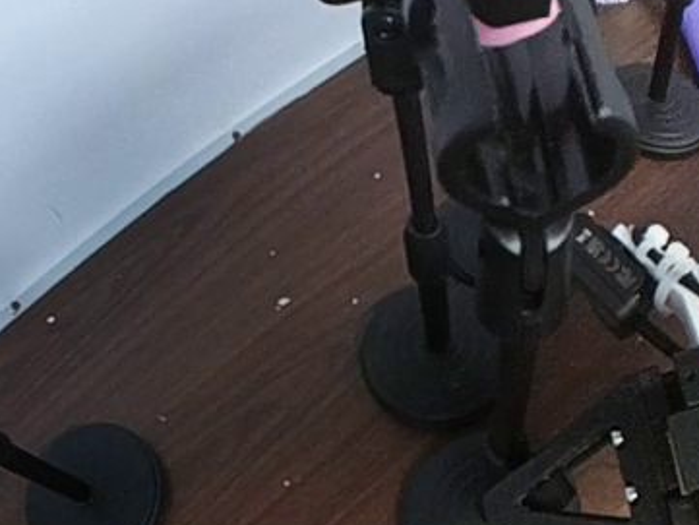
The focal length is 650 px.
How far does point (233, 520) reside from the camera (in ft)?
1.335

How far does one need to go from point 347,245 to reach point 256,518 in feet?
0.727

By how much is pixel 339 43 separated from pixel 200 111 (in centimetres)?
17.1

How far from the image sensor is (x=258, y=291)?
0.507 metres

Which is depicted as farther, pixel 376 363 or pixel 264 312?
pixel 264 312

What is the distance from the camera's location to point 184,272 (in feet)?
1.746

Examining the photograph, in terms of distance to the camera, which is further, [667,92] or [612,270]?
[667,92]

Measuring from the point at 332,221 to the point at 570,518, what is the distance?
0.348 m

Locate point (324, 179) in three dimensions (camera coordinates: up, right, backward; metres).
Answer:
(0.072, -0.021, -0.561)

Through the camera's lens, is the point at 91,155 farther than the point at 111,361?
Yes

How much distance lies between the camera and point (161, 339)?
498mm

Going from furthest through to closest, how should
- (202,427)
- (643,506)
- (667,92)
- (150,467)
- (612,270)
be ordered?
(667,92), (202,427), (150,467), (612,270), (643,506)

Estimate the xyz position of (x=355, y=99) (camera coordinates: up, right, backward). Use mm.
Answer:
(155, 7, -612)

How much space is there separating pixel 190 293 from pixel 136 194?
0.152m

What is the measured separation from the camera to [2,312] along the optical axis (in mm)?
563

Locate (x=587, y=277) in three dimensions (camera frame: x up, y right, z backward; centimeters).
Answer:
(-0.4, 9.6, -25.3)

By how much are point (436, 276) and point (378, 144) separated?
25.0 cm

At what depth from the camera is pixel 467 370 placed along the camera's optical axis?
421mm

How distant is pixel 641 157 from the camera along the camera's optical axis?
0.520 m

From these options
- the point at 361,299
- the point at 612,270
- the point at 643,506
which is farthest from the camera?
the point at 361,299

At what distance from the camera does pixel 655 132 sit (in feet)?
1.675

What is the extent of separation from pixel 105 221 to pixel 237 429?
0.273 metres

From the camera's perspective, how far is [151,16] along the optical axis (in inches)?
20.16
